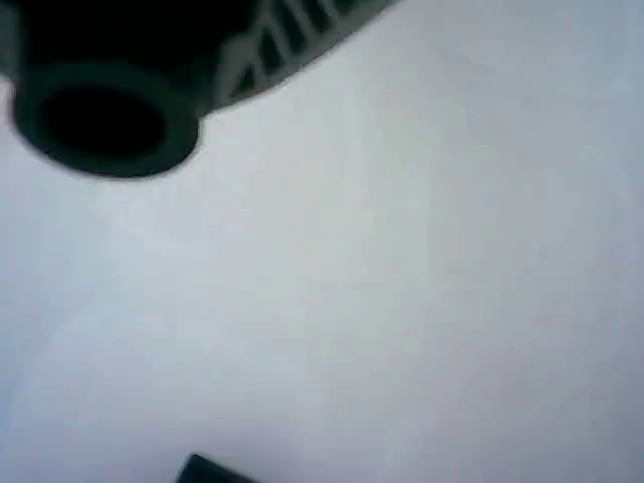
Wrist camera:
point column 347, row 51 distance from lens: 7.4 inches
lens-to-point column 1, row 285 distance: 9.0 inches
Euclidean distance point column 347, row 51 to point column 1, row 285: 8.1 inches
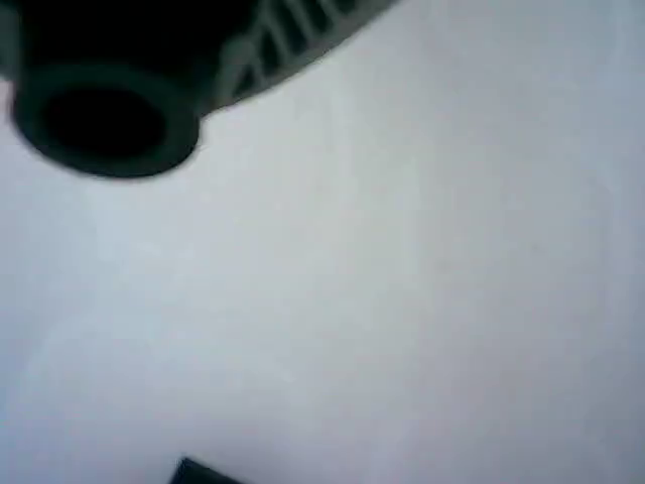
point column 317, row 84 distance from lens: 7.6 inches
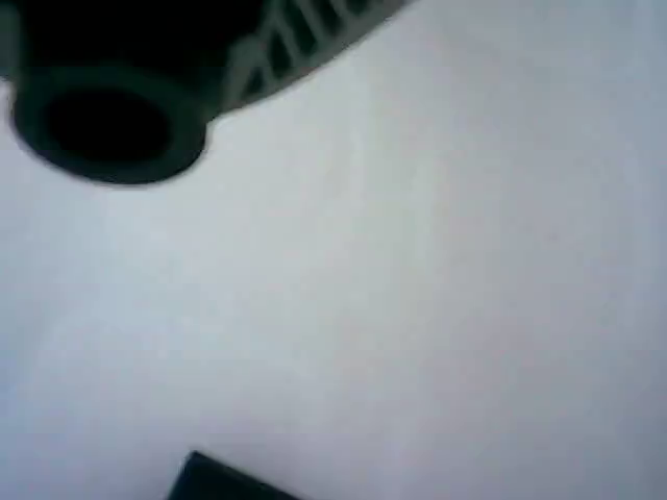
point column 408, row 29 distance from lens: 7.3 inches
